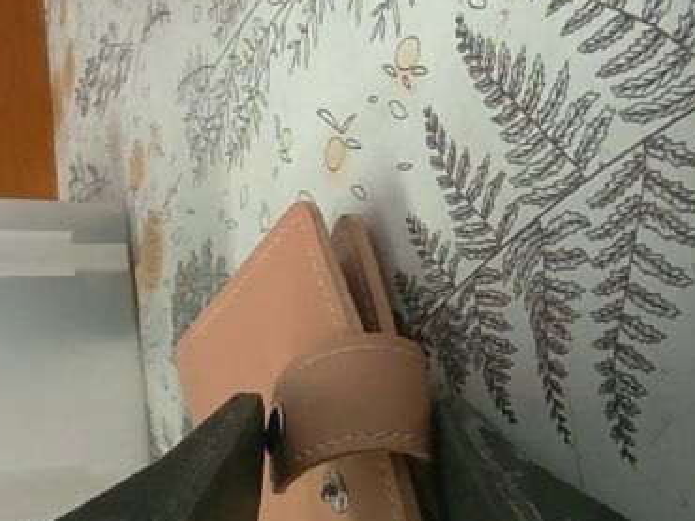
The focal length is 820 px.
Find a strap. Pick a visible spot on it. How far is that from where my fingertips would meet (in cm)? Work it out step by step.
Where the fingertips would meet: pixel (349, 418), depth ~ 14.9 cm
Strap: pixel (354, 397), depth ~ 13.6 cm
Ahead = object depth - fingertip depth = 13.6 - 14.9 = -1.3 cm
Right of the fingertips ~ 0.1 cm
Down from the fingertips ~ -0.5 cm
Straight-line distance = sqrt(ahead**2 + right**2 + down**2) = sqrt((-1.3)**2 + 0.1**2 + (-0.5)**2) = 1.4 cm
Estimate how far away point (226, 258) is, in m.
0.249
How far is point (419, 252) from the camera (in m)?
0.162
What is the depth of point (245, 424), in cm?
12.6
